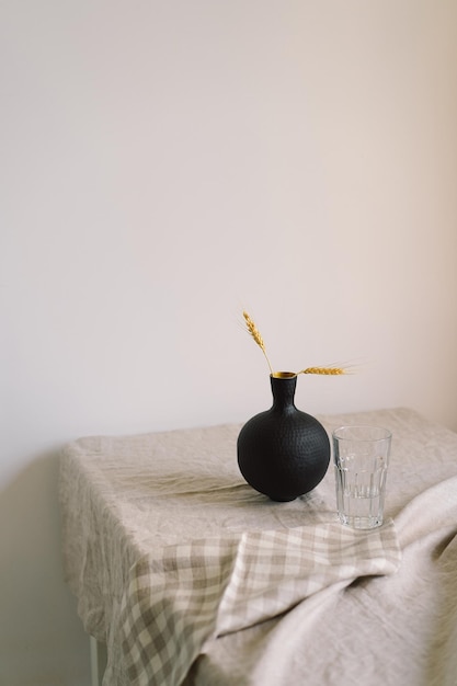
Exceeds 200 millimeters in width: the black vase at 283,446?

no

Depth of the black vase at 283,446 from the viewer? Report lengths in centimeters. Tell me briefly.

In camera coordinates, the black vase at 283,446 has a depth of 177.7 centimeters.

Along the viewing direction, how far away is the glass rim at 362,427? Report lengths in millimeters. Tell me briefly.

The glass rim at 362,427 lies at roughly 1825 millimeters from the camera.

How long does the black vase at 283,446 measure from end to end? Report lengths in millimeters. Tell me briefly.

The span of the black vase at 283,446 along its longest direction is 180 millimeters.

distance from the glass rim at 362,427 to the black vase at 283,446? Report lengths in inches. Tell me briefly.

Between the glass rim at 362,427 and the black vase at 283,446, the distance is 5.0 inches.

